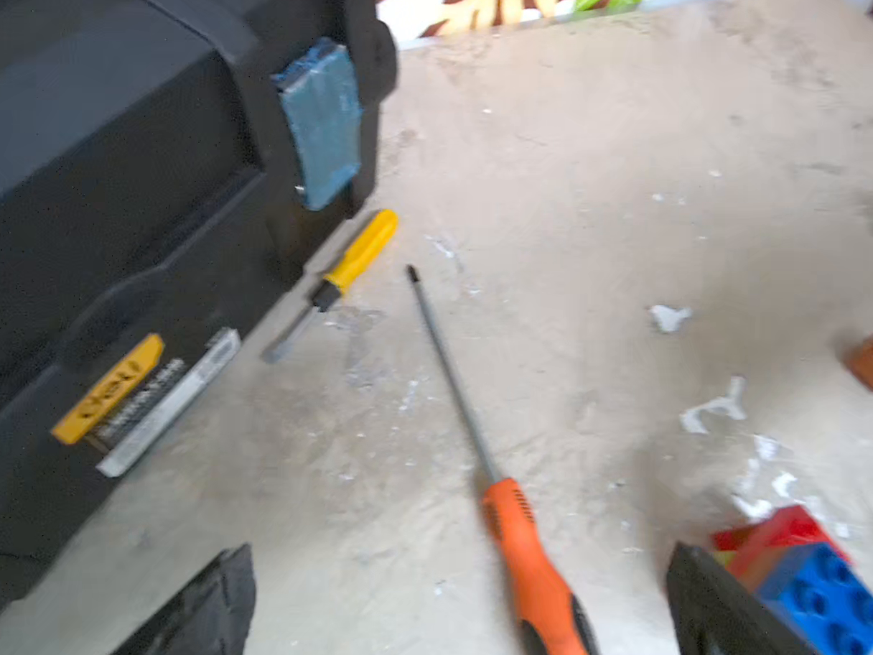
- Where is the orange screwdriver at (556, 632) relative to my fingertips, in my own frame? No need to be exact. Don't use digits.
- Right by four centimetres, down by fourteen centimetres, forward by seven centimetres
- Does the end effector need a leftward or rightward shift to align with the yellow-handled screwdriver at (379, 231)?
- Left
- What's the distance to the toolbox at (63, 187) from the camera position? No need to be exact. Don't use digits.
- Fifteen centimetres
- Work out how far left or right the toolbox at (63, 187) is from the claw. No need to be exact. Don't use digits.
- Left by twelve centimetres
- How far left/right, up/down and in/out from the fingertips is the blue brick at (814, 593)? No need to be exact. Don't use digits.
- Right by thirteen centimetres, down by eight centimetres, forward by five centimetres
